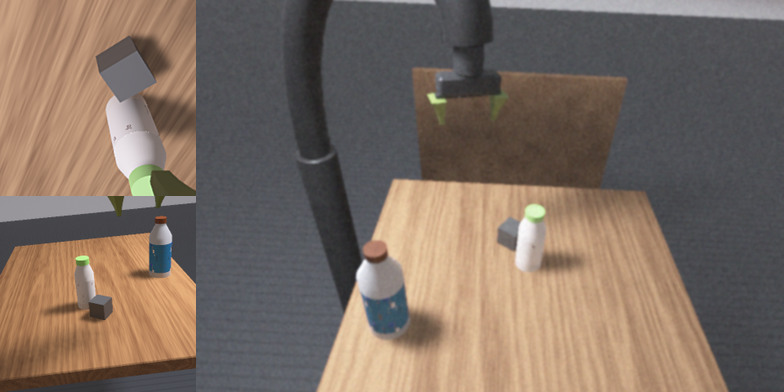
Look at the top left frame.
- From the camera's point of view, is the bottle seen at column 136, row 143 more than 20 cm away? Yes or no?
- Yes
- Estimate the distance from the camera to the cube seen at column 124, row 69.
- 31.9 cm
- does the surface at column 179, row 65 sit further than 24 cm away from the lens
Yes or no?
- Yes
- What depth does the camera see the surface at column 21, row 12 at?
- 32.0 cm
- Find the distance between the surface at column 29, row 7 and the camera.
- 31.8 cm
